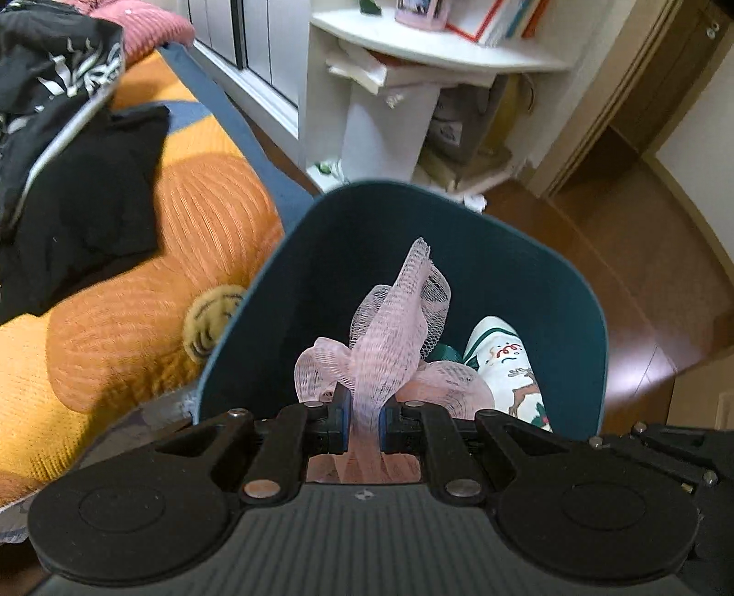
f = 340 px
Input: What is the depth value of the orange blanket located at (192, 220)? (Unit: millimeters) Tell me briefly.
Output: It's 260 mm away.
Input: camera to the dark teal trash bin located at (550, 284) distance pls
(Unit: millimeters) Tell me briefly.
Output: Around 238 mm.
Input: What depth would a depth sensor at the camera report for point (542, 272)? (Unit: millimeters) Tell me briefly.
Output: It's roughly 237 mm from the lens.
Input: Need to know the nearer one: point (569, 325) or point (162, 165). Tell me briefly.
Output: Point (569, 325), I think.
